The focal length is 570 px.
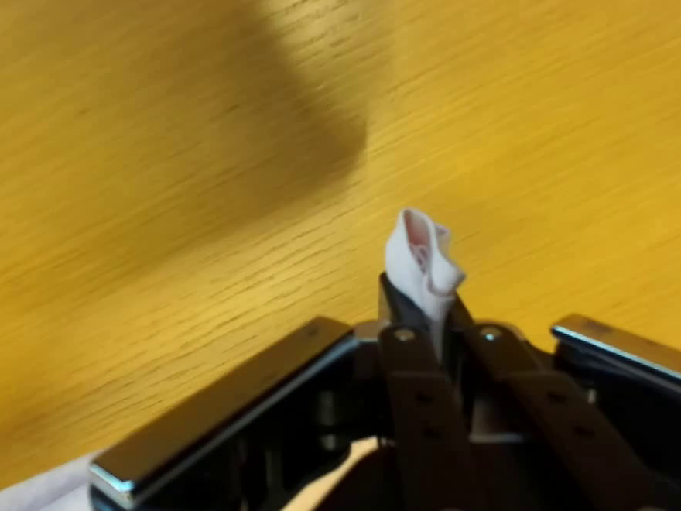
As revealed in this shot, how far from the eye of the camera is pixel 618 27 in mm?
232

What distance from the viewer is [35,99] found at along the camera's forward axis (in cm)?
19.7

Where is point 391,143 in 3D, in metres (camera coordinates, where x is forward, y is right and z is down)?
(0.235, 0.021, -0.046)

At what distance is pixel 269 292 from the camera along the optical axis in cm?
25.9

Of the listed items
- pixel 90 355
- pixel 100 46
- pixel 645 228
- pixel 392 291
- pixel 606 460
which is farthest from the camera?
pixel 645 228

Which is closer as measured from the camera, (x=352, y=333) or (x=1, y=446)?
(x=352, y=333)

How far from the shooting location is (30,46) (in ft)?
0.620

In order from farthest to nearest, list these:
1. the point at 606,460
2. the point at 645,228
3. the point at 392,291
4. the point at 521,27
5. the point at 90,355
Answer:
the point at 645,228, the point at 90,355, the point at 521,27, the point at 392,291, the point at 606,460

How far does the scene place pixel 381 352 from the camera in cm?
12.1

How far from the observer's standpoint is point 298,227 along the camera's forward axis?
245mm

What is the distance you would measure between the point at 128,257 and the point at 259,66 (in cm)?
9.6

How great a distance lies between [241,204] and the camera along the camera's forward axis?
0.234m

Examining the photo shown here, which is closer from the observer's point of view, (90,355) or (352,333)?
(352,333)

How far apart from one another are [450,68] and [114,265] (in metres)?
0.159

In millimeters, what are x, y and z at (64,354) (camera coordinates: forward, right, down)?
(253, -125, 45)

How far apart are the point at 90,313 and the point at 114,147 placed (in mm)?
78

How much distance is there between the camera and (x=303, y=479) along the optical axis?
4.53 inches

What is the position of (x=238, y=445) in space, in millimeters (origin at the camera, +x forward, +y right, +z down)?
(94, -17, 32)

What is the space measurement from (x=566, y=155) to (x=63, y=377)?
250 mm

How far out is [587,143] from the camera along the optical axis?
10.02 inches

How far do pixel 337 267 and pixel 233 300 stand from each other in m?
0.050
